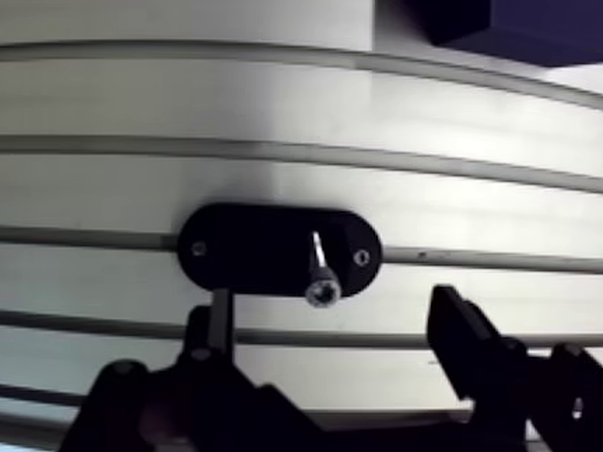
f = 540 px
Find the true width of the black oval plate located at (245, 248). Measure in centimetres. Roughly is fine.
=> 4 cm
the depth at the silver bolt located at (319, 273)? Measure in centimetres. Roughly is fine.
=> 23 cm
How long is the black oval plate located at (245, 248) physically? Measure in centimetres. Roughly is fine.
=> 10 cm
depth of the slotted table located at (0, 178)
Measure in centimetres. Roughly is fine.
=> 27 cm
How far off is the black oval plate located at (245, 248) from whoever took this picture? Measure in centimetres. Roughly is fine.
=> 27 cm
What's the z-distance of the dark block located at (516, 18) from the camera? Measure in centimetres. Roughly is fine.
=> 18 cm
